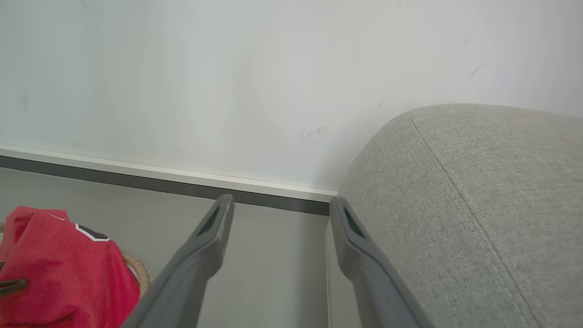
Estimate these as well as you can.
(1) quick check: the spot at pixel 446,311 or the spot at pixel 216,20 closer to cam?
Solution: I'd say the spot at pixel 446,311.
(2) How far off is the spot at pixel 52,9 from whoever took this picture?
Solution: Estimated at 35.9cm.
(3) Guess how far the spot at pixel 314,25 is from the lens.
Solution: 35.7cm or so.
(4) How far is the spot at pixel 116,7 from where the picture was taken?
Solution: That's 35.6cm.
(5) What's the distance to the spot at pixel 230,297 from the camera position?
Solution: Looks like 38.6cm.
